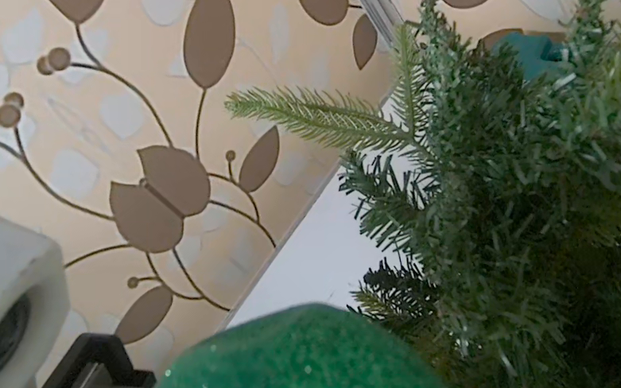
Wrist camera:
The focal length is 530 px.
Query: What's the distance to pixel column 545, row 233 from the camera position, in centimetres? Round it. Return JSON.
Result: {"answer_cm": 21}
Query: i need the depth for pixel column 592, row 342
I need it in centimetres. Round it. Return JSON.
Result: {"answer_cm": 26}
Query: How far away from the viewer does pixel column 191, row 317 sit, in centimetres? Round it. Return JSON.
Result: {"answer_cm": 86}
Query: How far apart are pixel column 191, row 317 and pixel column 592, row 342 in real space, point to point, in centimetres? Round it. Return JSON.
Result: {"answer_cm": 69}
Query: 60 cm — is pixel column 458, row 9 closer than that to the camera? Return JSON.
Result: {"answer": false}
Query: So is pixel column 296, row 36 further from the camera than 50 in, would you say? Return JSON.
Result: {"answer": false}
